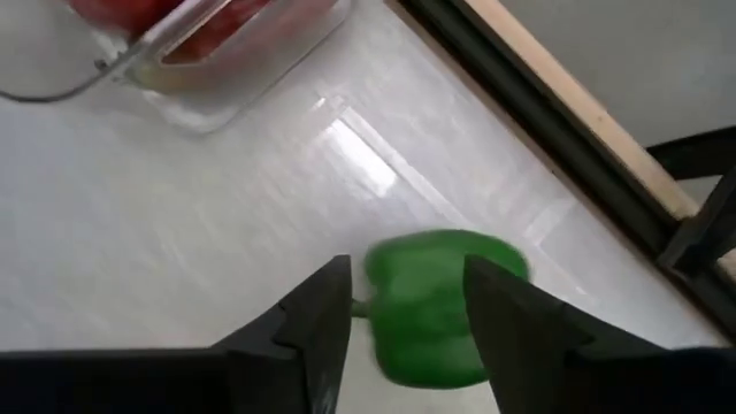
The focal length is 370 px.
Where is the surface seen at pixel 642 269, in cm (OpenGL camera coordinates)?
(17.2, -3.8, -23.2)

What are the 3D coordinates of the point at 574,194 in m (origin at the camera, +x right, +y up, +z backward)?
(0.130, 0.009, -0.235)

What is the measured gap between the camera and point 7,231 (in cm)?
23.3

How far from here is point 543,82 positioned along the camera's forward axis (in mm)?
225

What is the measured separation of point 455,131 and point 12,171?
28.5 cm

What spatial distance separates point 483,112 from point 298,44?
128 millimetres

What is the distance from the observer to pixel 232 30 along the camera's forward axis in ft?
0.642

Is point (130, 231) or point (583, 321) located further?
point (130, 231)

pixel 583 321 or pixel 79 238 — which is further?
pixel 79 238

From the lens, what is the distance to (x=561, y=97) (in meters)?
0.225

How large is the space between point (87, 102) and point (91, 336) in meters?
0.149

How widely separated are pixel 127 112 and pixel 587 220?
30.3 cm

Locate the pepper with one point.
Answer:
[431, 304]

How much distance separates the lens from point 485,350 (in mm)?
89

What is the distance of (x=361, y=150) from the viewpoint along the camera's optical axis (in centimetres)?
23.7

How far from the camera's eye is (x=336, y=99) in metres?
0.239

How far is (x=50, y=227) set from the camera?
9.20 inches

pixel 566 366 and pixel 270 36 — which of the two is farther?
pixel 270 36
